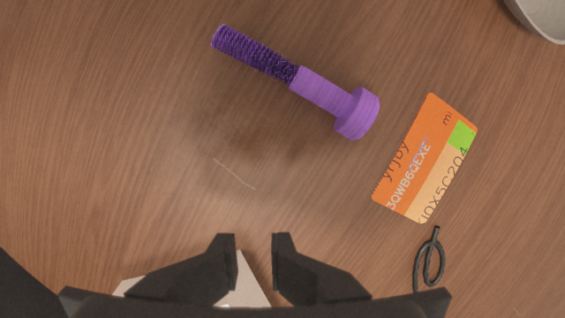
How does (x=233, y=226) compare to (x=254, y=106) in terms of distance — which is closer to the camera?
(x=254, y=106)

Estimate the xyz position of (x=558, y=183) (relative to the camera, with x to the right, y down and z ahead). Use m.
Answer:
(0.284, 0.025, 0.195)

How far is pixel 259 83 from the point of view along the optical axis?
17.3 centimetres

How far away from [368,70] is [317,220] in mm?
107

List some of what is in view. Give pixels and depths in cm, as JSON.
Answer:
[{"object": "bolt", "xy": [304, 82], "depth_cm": 15.1}, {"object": "card", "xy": [425, 161], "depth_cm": 18.6}]

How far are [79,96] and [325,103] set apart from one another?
0.575 feet

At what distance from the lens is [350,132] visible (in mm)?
156

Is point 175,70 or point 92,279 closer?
point 175,70

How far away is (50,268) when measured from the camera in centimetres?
21.0

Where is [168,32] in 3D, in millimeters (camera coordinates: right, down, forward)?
(-74, -82, 163)

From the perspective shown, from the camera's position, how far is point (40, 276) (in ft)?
0.703

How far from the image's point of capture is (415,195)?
0.192 meters

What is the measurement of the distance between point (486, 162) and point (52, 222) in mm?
377

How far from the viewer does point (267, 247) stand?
0.660 feet

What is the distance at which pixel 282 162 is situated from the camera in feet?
0.609

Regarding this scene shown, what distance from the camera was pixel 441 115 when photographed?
17.8 centimetres

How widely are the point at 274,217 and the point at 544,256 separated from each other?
1.045ft
